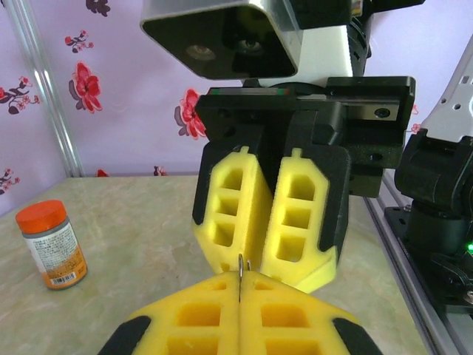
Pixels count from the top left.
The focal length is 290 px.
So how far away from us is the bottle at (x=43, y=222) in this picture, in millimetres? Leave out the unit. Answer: 342
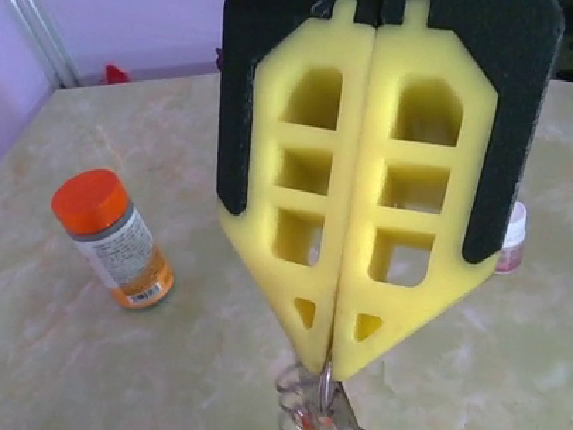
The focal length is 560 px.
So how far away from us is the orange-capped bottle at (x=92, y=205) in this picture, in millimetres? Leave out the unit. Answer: 385
